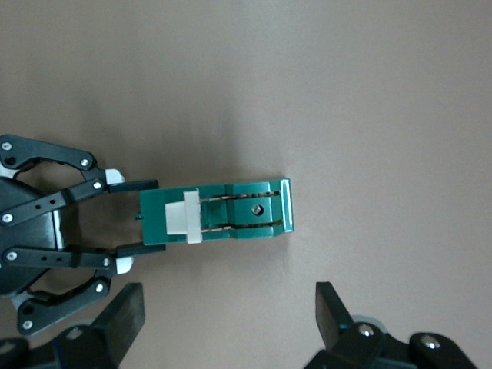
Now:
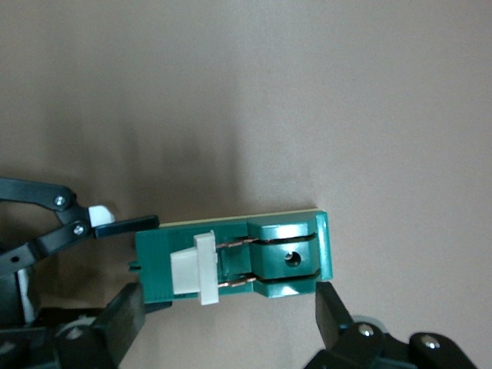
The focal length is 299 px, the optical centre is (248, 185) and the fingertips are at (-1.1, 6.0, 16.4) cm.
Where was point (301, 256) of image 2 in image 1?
[264, 208]
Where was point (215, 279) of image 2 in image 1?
[199, 225]
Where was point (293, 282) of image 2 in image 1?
[258, 228]
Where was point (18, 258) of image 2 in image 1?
[54, 201]
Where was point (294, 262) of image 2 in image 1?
[258, 212]
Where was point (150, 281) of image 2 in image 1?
[149, 228]
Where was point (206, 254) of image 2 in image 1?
[192, 205]
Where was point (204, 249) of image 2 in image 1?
[190, 201]
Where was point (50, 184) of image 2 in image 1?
[78, 150]
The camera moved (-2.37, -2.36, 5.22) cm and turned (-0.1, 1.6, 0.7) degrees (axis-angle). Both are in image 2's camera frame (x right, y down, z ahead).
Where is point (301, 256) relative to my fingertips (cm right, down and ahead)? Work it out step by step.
Match in image 1: (264, 208)
Lens distortion: small
Corrected for the turn = (264, 208) rotated by (0.1, -1.6, -0.7) degrees = (256, 207)
Shift in y = 207 − 256 = -49 px
Pixels from centre = 207 − 185 = 22 px
Depth = (focal length × move down − pixels from centre × move ahead) / shift = (299 × (-2.36) − 22 × 5.22) / (-49) = (-705.64 − 114.84) / (-49) = -820.48 / (-49) = 16.7 cm
Right of the camera = (x − centre x) × depth / focal length = (301 − 248) × 16.7 / 299 = 3.0 cm
Down from the camera = (y − centre y) × depth / focal length = (256 − 185) × 16.7 / 299 = 4.0 cm
Offset = (right, down, depth) − fingertips = (3.0, 4.0, 16.7) − (-1.1, 6.0, 16.4) = (4.1, -2.0, 0.3) cm
Is that point where the fingertips would close? no
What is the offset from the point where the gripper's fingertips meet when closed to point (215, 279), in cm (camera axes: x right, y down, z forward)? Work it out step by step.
Match in image 1: (199, 225)
Lens distortion: small
Corrected for the turn = (199, 225) rotated by (0.1, -1.6, -0.7) degrees = (191, 225)
Shift in y = 225 − 279 = -54 px
Pixels from centre = 225 − 185 = 40 px
Depth = (focal length × move down − pixels from centre × move ahead) / shift = (299 × (-2.36) − 40 × 5.22) / (-54) = (-705.64 − 208.8) / (-54) = -914.44 / (-54) = 16.9 cm
Right of the camera = (x − centre x) × depth / focal length = (215 − 248) × 16.9 / 299 = -1.9 cm
Down from the camera = (y − centre y) × depth / focal length = (279 − 185) × 16.9 / 299 = 5.3 cm
Offset = (right, down, depth) − fingertips = (-1.9, 5.3, 16.9) − (-1.1, 6.0, 16.4) = (-0.8, -0.7, 0.5) cm
Is that point where the fingertips would close? maybe
